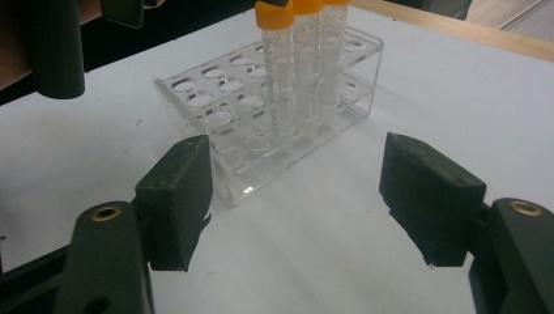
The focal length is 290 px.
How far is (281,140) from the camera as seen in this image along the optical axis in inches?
8.40

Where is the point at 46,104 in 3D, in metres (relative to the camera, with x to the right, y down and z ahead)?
(-0.263, -0.060, 0.321)

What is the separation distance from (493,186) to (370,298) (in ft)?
0.41

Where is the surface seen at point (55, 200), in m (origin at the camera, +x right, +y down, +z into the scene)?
(-0.177, 0.035, 0.225)

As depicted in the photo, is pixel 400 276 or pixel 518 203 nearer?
pixel 518 203

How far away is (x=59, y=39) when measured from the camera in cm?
15.5

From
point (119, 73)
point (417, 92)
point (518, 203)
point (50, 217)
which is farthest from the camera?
point (119, 73)

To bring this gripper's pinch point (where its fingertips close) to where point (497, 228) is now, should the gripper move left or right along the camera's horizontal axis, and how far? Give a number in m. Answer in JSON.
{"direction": "right", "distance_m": 0.041}

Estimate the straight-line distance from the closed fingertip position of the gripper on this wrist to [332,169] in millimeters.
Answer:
118

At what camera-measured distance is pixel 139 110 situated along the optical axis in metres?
0.30

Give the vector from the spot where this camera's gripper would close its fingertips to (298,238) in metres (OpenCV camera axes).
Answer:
(0.006, 0.047, 0.075)

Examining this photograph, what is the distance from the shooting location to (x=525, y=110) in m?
0.25

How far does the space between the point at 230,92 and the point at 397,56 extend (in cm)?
23.6

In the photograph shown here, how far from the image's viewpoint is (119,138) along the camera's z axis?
0.27 meters

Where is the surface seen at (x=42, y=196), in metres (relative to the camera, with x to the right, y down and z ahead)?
(-0.191, 0.033, 0.229)

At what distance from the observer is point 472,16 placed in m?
1.90

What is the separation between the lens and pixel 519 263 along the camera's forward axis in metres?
0.05

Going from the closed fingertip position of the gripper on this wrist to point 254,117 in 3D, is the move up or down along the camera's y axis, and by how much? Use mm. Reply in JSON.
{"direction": "up", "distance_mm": 31}

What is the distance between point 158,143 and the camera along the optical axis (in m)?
0.26

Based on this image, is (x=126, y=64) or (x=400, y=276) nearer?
(x=400, y=276)

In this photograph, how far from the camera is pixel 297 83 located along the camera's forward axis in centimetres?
19.2

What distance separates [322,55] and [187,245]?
16.6 centimetres

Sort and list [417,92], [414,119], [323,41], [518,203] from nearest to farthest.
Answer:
[518,203] → [323,41] → [414,119] → [417,92]

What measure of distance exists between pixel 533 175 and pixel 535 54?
0.785 feet

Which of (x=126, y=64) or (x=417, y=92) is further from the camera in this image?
(x=126, y=64)

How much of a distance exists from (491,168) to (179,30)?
0.53 meters
